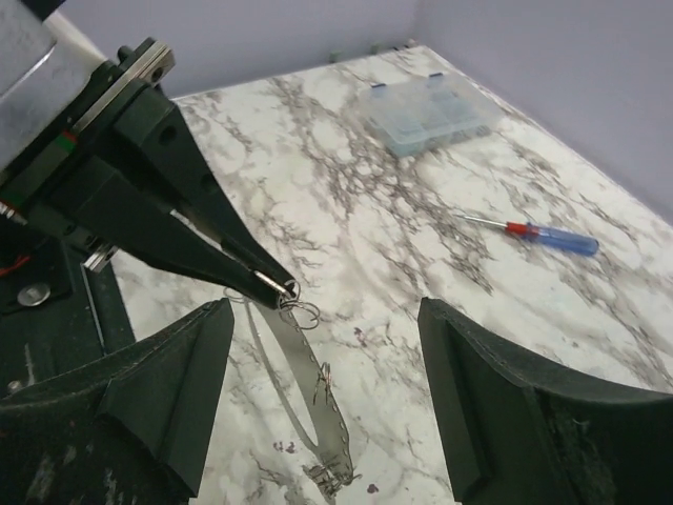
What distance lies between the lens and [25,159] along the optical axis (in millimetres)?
129

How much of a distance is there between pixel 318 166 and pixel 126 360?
54.0 cm

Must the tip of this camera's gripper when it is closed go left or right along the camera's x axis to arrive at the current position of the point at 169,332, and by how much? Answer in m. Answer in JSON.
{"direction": "left", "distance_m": 0.039}

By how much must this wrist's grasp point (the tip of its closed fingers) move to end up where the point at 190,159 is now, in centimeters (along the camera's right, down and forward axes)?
(-5.3, -5.8, 1.4)

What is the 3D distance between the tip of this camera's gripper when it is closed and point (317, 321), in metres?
0.306

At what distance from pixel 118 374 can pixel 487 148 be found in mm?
681

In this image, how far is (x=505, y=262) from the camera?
0.522 meters

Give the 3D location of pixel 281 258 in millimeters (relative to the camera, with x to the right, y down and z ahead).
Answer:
(-70, 3, 498)

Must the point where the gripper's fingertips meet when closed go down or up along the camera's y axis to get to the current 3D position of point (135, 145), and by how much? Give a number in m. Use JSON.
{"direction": "up", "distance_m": 0.057}

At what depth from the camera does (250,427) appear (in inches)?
14.85

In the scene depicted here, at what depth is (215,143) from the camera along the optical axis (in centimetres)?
62.3

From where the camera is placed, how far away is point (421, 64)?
824 millimetres

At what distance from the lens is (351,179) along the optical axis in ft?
1.951

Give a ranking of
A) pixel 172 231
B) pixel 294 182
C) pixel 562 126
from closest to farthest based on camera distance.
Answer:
1. pixel 172 231
2. pixel 294 182
3. pixel 562 126

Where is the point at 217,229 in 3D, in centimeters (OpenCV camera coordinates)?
(-5.5, -1.2, 18.6)

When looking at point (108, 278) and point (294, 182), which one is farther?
point (294, 182)

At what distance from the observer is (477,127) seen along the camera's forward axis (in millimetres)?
657

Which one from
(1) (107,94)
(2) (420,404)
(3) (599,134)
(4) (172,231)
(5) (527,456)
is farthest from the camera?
(3) (599,134)

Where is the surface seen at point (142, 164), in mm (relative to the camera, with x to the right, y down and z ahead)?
(-74, -34, 155)

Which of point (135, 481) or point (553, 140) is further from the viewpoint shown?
point (553, 140)

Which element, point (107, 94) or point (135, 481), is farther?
point (107, 94)

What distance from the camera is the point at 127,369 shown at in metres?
0.083

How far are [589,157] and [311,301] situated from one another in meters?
0.533

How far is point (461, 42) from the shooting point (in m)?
0.815

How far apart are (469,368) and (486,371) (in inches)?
0.47

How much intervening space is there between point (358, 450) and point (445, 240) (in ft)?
0.930

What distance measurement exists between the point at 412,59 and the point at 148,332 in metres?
0.719
